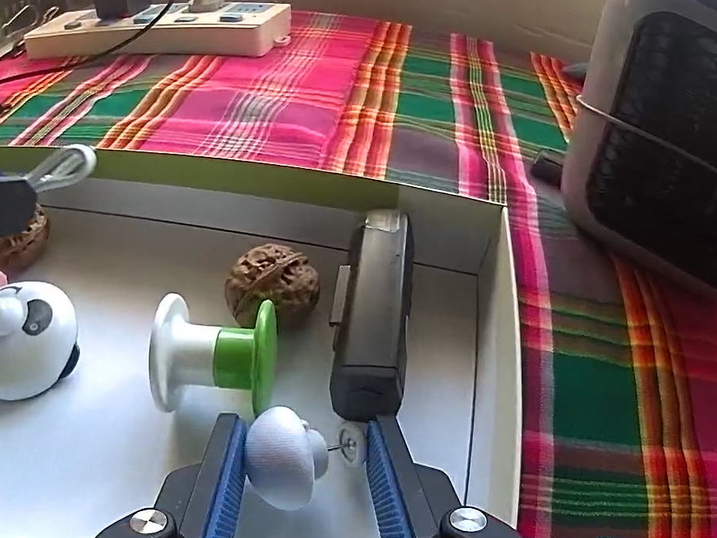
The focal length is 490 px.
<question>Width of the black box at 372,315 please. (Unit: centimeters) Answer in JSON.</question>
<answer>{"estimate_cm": 1.8}</answer>
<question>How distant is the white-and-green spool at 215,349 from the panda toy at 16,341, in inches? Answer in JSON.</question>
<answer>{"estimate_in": 2.7}</answer>
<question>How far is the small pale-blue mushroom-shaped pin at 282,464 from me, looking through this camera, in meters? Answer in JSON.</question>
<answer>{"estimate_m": 0.105}</answer>
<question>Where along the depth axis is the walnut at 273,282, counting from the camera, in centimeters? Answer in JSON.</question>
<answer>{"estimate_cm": 14.6}</answer>
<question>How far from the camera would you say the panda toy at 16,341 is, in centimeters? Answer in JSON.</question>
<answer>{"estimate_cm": 13.7}</answer>
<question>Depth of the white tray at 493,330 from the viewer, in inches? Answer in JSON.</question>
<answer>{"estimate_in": 5.5}</answer>
